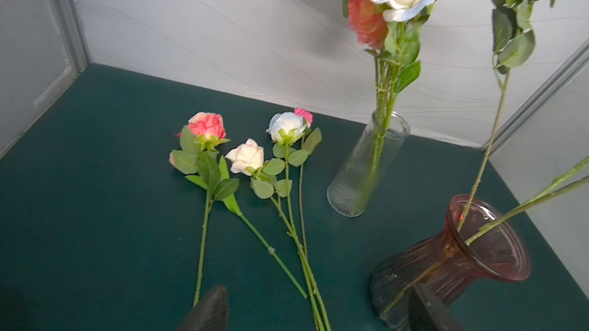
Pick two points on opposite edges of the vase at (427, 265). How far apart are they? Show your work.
Real size: about 21.2 cm
Opposite edges: (369, 291), (512, 228)
Size in the image = sqrt((512 - 369)^2 + (291 - 228)^2) = 156 px
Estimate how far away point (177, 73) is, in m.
0.622
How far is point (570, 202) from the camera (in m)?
0.654
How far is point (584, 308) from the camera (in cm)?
53.8
